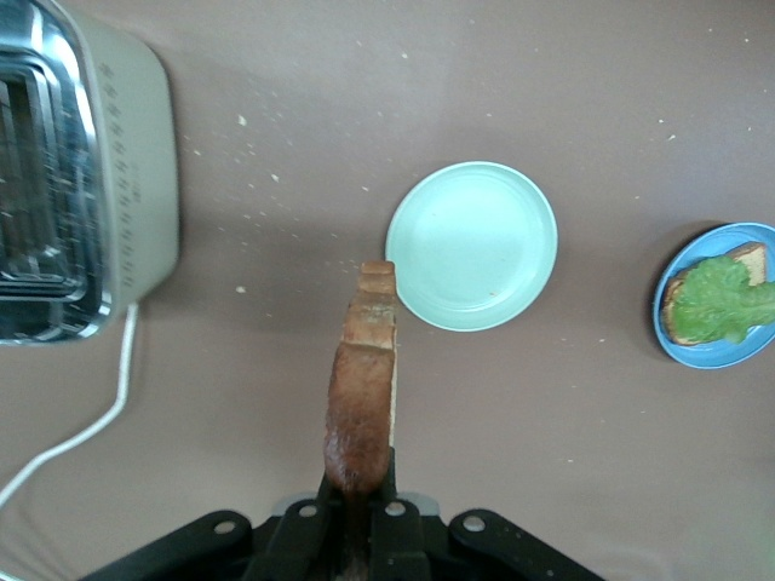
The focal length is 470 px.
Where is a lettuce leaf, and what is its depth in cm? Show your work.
Pixel: (717, 305)
Endpoints: (724, 256), (724, 338)
Apparent size = 338 - 256 = 82 px
Real size ~ 10.8 cm
Depth = focal length * real size / apparent size = 470 * 10.8 / 82 = 61.9 cm
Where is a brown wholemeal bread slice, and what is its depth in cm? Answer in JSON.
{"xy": [752, 253], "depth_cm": 57.8}
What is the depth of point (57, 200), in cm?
32.3
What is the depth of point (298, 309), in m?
0.559
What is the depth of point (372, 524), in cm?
11.1
